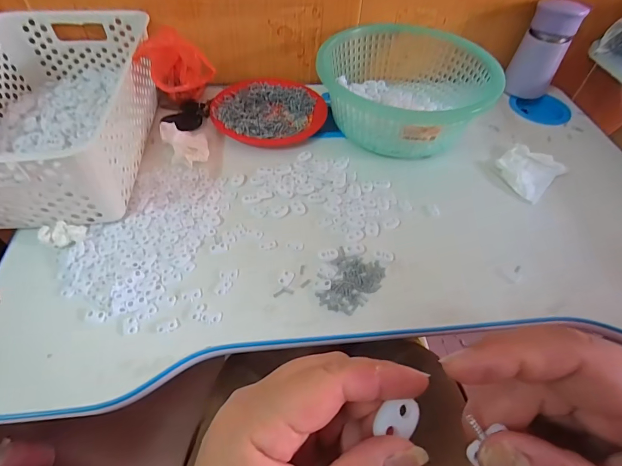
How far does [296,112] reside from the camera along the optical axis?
539 millimetres

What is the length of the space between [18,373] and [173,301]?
134mm

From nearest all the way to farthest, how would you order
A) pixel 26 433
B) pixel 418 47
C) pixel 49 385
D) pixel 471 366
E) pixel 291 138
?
pixel 471 366, pixel 49 385, pixel 291 138, pixel 418 47, pixel 26 433

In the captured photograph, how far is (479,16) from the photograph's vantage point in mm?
549

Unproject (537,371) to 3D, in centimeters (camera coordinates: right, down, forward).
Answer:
(7.5, 4.6, 11.8)

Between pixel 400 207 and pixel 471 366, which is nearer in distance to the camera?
pixel 471 366

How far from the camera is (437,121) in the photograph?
0.423 m

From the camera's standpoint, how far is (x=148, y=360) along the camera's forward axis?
0.315 m

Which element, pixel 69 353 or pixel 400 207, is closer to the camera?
pixel 69 353

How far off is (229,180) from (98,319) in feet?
0.689

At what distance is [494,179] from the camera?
0.475 meters

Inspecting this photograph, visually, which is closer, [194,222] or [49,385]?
[49,385]

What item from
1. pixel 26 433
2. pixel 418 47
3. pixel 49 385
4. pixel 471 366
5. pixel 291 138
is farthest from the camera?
pixel 26 433

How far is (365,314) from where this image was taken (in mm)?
348

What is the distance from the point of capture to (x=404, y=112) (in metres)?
0.409

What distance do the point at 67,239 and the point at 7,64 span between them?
29.8 cm

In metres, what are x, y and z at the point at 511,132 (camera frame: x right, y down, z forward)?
(0.307, -0.154, 0.544)

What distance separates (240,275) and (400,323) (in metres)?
0.167

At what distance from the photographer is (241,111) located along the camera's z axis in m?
0.517

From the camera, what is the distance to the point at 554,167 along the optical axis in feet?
1.560

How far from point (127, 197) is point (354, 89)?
34.8 cm

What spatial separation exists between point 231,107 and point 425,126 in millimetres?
276

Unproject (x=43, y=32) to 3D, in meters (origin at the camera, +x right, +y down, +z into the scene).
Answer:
(-0.364, -0.273, 0.484)
